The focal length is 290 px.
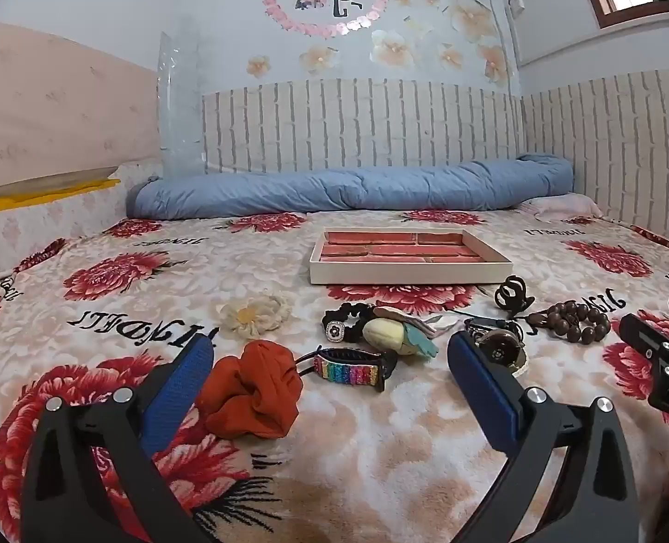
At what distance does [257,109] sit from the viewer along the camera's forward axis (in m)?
1.255

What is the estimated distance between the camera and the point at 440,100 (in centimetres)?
124.0

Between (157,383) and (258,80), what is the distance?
61.13 inches

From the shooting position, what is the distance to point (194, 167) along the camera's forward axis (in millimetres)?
1329

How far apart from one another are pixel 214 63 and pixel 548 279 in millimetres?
1694

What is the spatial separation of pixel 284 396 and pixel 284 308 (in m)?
0.171

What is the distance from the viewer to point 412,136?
131.7cm

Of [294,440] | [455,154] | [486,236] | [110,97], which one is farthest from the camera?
[455,154]

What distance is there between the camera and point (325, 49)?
1142 millimetres

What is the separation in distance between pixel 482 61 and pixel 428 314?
5.369 feet

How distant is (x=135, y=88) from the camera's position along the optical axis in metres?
0.895

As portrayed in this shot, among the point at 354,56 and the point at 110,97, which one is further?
the point at 354,56

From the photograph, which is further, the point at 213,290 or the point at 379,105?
the point at 379,105

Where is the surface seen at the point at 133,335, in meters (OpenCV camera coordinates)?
(-0.243, 0.082, 0.279)

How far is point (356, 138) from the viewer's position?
132.4cm

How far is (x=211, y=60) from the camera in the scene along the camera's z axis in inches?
44.43

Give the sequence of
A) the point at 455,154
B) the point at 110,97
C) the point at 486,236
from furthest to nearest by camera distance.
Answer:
the point at 455,154 → the point at 110,97 → the point at 486,236

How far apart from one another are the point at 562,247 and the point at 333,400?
0.690m

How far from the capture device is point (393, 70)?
1.185 meters

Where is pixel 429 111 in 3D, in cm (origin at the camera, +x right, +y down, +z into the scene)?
(50.0, -82.6, 126.5)

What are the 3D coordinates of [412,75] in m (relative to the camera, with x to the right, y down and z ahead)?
(0.414, -1.013, 1.194)

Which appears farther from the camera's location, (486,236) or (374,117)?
(374,117)

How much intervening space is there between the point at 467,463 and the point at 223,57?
1.745 meters
